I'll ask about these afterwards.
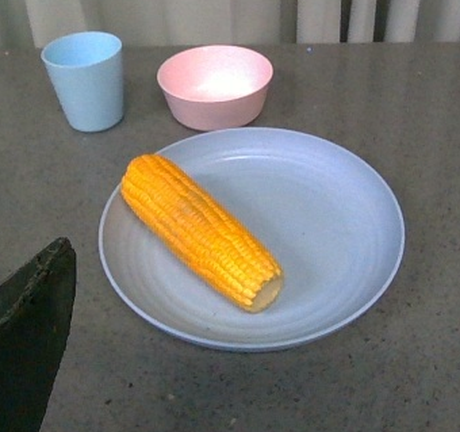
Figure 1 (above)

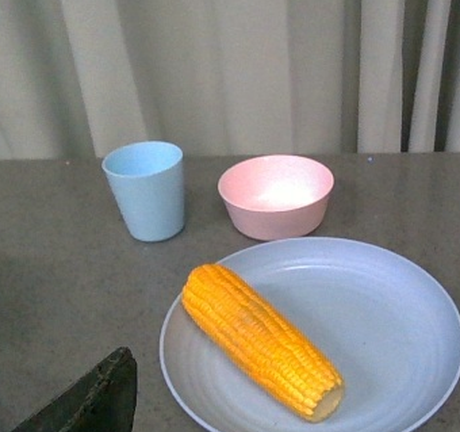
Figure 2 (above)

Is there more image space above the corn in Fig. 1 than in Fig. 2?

no

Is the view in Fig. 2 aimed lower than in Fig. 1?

no

